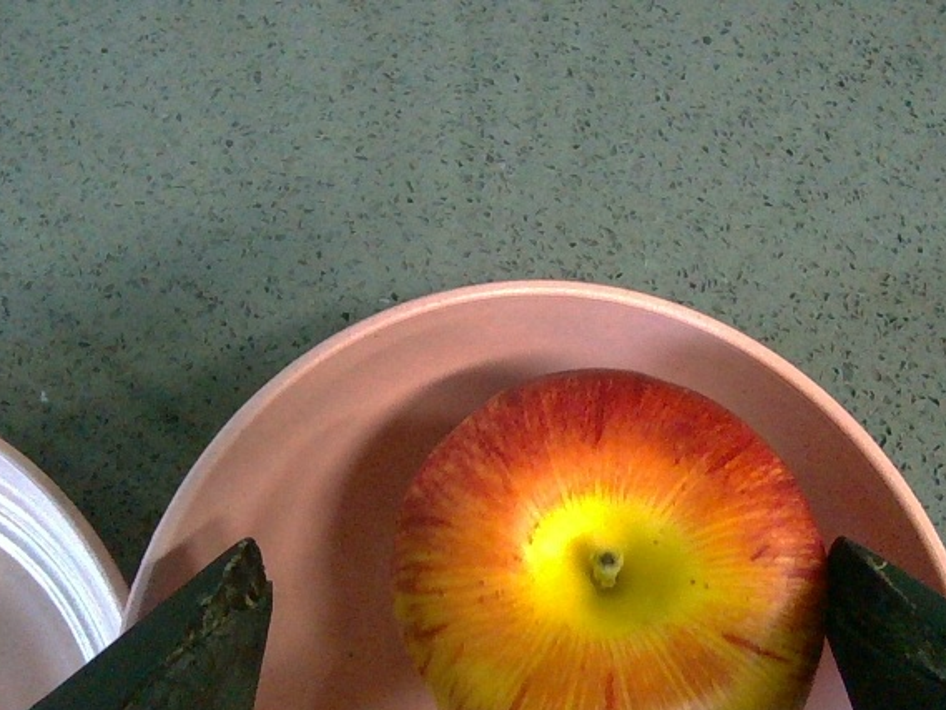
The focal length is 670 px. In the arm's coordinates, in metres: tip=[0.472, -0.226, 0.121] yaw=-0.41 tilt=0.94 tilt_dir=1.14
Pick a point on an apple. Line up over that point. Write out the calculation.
Apple: at (610, 582)
Going straight down, the gripper lands at: (531, 548)
Offset right in the image: about 0.009 m
Offset up in the image: about -0.007 m
Image right, in the arm's axes = (cos(yaw), sin(yaw)) = (cos(-0.41), sin(-0.41)) = (0.917, -0.399)
Image up, in the arm's axes = (-sin(yaw), cos(yaw)) = (0.399, 0.917)
Move = offset right * image right + offset up * image up = 0.009 * (0.917, -0.399) + (-0.007) * (0.399, 0.917) = (0.005, -0.010) m
Goal = tip + move = (0.472, -0.226) + (0.005, -0.010) = (0.477, -0.236) m
Distance to move = sqrt(0.005^2 + (-0.010)^2) = 0.011 m
Lined up before moving (within 0.02 m)? 0.011 < 0.02, so yes
